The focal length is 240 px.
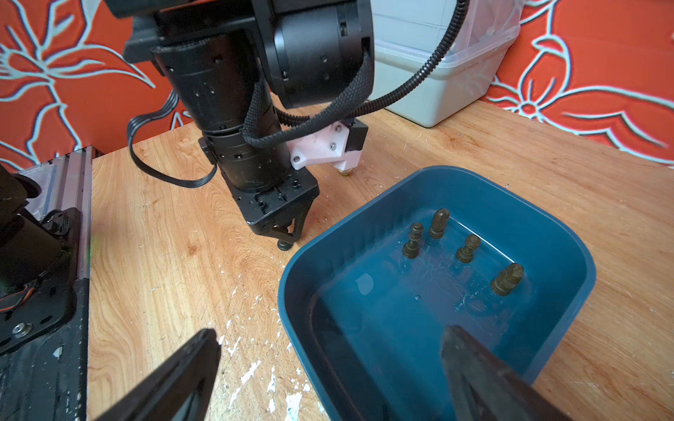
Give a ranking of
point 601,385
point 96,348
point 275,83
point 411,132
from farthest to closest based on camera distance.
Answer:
point 411,132 > point 96,348 > point 601,385 > point 275,83

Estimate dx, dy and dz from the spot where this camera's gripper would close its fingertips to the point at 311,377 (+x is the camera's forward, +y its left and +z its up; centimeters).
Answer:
(5.8, 1.2, -5.4)

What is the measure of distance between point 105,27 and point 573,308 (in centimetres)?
76.3

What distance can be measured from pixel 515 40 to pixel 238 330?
0.644m

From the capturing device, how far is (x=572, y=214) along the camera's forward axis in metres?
0.300

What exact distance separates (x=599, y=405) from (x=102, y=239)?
56.6cm

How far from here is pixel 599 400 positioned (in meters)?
0.185

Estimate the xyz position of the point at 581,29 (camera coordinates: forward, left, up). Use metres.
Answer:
(0.377, -0.405, 0.262)

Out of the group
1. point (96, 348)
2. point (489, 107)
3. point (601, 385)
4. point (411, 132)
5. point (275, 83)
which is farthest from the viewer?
point (489, 107)

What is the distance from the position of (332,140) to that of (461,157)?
27.6 cm

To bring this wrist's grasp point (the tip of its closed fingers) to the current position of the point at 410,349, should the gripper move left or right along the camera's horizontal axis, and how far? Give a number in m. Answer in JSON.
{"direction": "right", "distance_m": 0.073}

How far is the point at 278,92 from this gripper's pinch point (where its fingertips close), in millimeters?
128

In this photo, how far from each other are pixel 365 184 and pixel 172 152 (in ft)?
1.286

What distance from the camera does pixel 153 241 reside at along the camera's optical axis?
0.329m

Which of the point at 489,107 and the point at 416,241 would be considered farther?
the point at 489,107

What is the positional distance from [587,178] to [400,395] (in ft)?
1.280

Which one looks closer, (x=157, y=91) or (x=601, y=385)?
(x=601, y=385)

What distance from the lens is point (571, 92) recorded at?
0.415 m

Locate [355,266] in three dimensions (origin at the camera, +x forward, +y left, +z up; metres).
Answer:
(0.273, -0.030, -0.067)

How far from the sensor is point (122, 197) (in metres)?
0.397

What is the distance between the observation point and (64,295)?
27.6 centimetres

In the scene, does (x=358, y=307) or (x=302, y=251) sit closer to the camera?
(x=302, y=251)

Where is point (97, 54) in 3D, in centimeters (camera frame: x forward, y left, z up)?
(45.7, 45.1, 27.2)

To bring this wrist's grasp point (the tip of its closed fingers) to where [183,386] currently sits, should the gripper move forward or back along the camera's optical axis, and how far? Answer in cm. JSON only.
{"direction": "back", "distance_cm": 2.1}

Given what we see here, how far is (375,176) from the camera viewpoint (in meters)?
0.380

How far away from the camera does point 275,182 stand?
20.1cm

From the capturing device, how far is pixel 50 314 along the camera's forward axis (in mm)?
262
